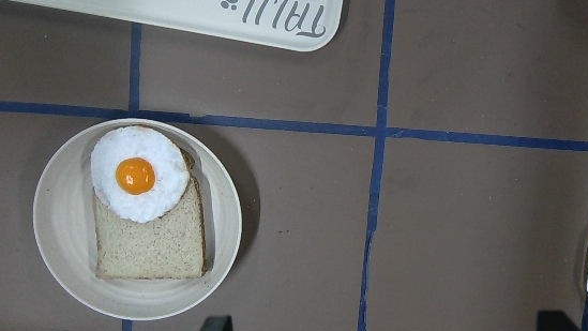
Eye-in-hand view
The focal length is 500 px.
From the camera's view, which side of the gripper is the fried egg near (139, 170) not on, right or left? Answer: Right.
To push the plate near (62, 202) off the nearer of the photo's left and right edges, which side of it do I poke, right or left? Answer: Right.
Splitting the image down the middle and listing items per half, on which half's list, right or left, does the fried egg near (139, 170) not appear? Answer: Right.
